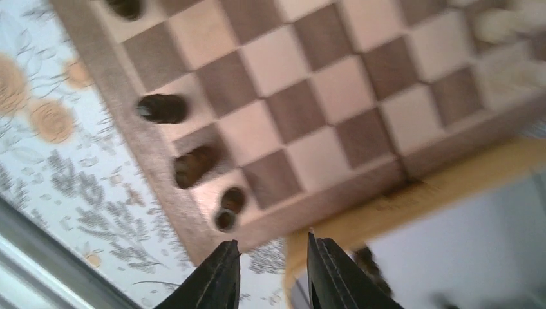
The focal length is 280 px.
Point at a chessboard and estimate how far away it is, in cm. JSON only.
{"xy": [346, 93], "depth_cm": 15.7}
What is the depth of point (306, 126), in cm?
16.1
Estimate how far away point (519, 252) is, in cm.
19.8
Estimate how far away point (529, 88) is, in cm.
15.8
